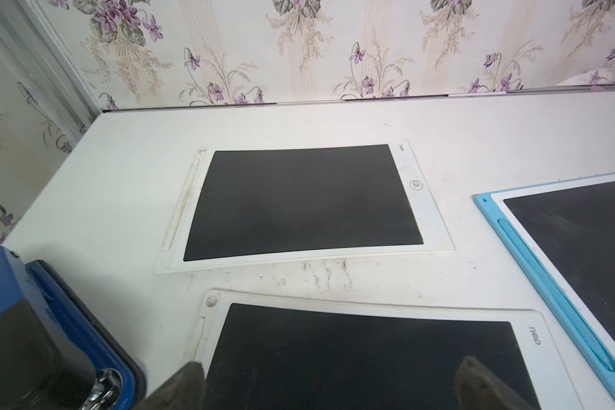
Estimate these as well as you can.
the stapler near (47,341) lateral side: left
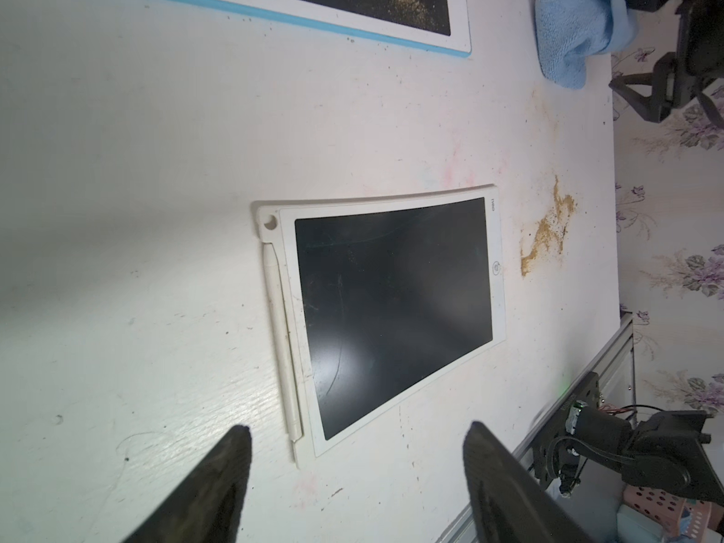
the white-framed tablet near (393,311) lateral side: right
